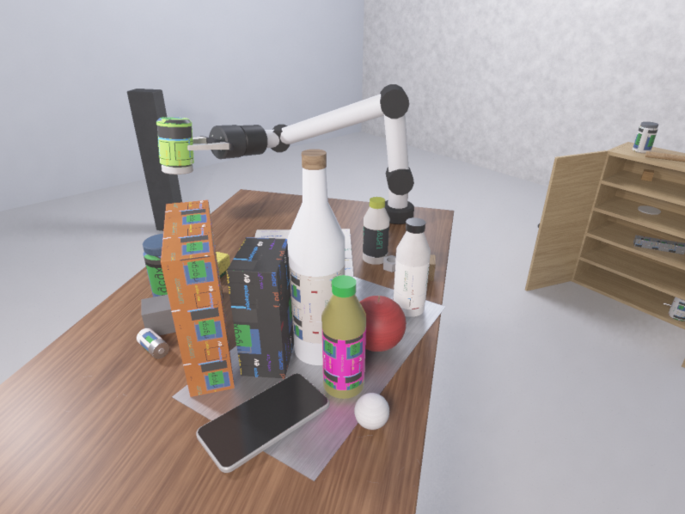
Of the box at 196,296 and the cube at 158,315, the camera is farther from the cube.
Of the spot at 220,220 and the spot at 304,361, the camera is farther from the spot at 220,220.
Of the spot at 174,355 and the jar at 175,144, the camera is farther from the jar at 175,144.
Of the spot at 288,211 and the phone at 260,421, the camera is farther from the spot at 288,211.
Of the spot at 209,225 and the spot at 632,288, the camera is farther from the spot at 632,288.
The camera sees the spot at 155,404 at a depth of 24.1 in.
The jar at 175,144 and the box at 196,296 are 22.1 in apart.
